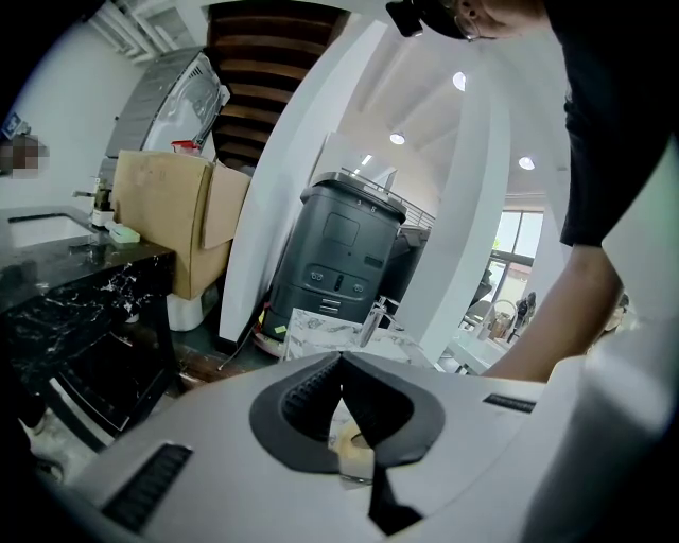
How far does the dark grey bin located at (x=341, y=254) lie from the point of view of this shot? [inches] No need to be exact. 30 inches
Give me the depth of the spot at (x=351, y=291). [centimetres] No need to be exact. 83 centimetres
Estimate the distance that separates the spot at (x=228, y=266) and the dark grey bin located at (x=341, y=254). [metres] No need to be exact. 0.51 metres
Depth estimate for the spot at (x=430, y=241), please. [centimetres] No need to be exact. 74 centimetres
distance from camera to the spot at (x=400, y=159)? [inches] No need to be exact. 171 inches
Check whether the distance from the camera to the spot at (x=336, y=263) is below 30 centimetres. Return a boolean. false
